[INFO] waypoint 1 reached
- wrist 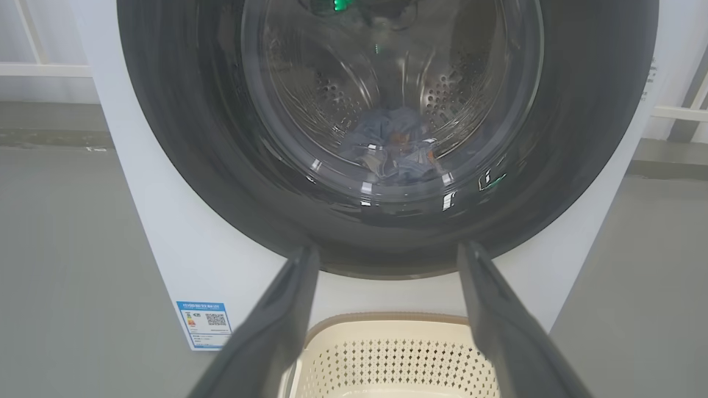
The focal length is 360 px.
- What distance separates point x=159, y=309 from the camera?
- About 0.661m
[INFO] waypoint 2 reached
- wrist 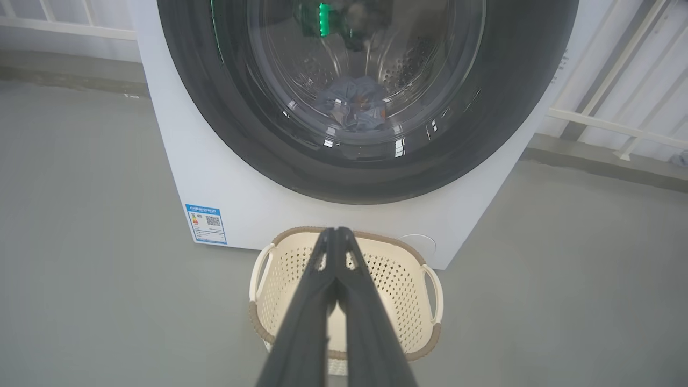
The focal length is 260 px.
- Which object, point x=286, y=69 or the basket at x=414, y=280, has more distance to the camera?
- The basket at x=414, y=280
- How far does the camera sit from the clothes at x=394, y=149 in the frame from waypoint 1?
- About 0.416m
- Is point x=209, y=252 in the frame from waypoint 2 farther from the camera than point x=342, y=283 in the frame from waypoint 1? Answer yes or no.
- Yes
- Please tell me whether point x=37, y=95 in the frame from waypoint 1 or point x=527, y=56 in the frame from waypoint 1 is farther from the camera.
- Point x=37, y=95 in the frame from waypoint 1
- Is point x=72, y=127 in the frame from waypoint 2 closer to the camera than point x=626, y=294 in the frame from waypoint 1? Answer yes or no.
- No
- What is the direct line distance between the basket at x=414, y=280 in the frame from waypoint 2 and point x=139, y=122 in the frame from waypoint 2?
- About 0.994m
